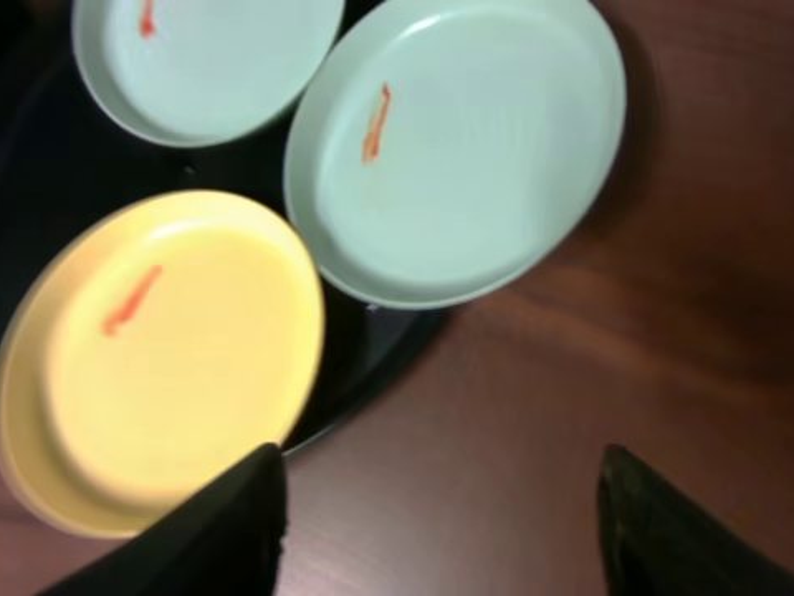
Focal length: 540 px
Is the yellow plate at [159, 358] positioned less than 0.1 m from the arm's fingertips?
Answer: No
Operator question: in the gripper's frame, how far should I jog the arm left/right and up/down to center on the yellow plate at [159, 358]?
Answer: Left 0.156 m, down 0.086 m
